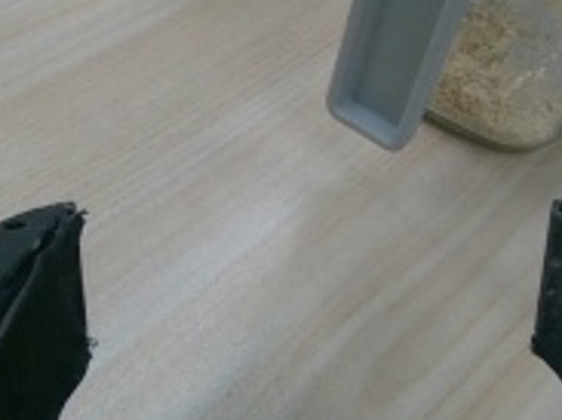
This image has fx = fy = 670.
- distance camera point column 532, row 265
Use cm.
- 16.8 centimetres
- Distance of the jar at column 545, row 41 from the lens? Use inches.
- 6.3 inches
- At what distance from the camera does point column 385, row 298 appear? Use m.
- 0.157 metres
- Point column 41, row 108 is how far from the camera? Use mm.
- 181 millimetres
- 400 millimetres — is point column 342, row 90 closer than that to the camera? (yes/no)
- yes
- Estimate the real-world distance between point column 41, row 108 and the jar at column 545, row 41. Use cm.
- 13.1 centimetres
